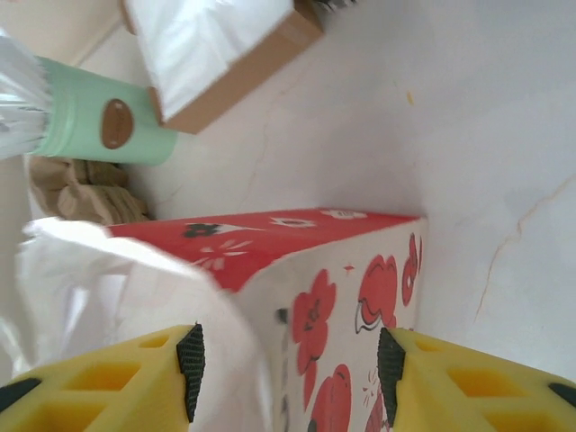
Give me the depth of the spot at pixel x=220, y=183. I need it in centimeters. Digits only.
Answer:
43.8
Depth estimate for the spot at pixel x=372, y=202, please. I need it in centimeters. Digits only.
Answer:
33.3
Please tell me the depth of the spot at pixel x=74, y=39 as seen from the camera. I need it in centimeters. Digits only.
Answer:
58.9
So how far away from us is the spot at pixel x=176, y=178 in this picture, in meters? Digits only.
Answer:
0.482
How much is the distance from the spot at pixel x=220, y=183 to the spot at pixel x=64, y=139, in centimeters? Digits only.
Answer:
17.4
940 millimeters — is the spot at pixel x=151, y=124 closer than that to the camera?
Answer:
yes
